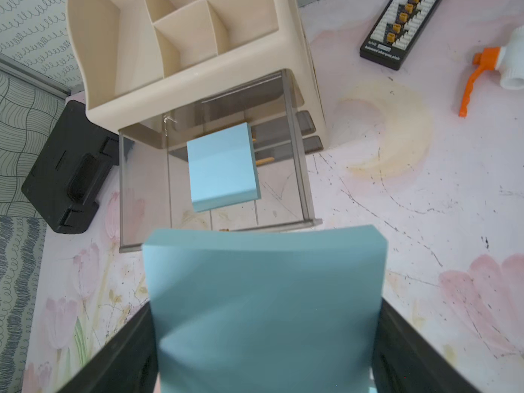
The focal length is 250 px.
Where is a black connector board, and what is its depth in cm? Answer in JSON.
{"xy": [394, 34], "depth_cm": 39.8}
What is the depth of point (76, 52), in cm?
23.9
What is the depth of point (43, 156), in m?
0.57
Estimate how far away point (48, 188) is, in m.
0.54
